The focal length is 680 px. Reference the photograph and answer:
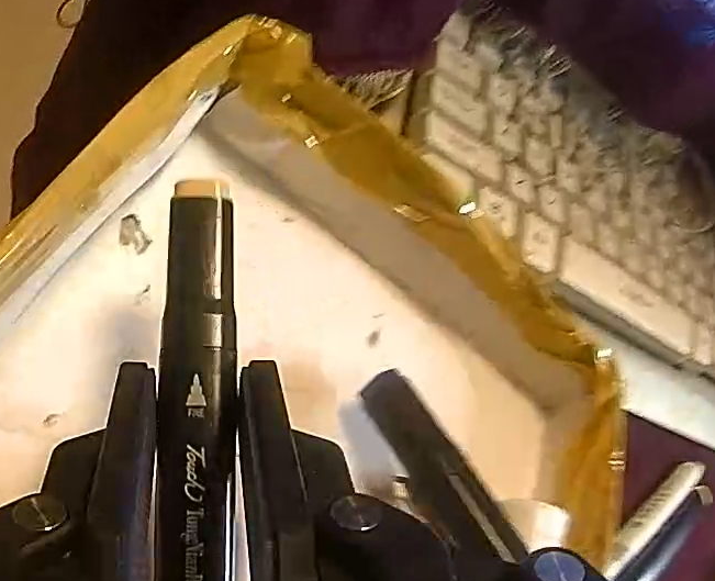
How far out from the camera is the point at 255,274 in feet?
0.649

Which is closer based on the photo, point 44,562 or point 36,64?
point 44,562

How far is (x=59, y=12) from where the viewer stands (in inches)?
42.11

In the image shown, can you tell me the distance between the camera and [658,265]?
0.306m

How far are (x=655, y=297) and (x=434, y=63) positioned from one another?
15.1 cm

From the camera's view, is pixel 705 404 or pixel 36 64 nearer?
pixel 705 404

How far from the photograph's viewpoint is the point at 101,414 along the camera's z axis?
0.153 metres

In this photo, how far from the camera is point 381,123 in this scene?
0.631ft

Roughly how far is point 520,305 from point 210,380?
13.3cm

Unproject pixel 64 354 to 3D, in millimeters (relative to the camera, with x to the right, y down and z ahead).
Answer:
(-70, 17, 152)

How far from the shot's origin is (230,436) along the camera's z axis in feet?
0.401

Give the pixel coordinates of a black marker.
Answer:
(194,524)

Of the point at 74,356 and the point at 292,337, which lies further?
the point at 292,337

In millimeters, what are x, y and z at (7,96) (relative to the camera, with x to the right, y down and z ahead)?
(-560, -313, 952)

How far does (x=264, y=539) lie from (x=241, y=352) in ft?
0.336

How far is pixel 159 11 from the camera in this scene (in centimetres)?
21.3

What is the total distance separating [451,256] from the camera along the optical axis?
0.717ft

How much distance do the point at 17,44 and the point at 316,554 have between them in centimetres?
117.4
